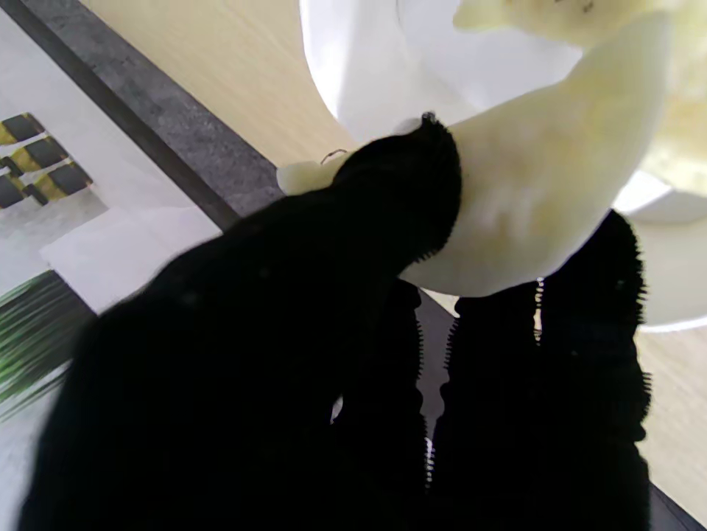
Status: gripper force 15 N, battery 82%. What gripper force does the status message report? The reported gripper force is 15 N.
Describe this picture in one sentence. Black gripper fingers hold a pale, yellowish-white curved object near a white container on a light wood-look surface, with a printed sheet or mat to the left.
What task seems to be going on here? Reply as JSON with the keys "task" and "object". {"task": "moving an object into or out of a white container", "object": "pale yellowish-white curved item"}
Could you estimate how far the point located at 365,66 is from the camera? 6.6 inches
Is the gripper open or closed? The gripper is closed around a pale object.
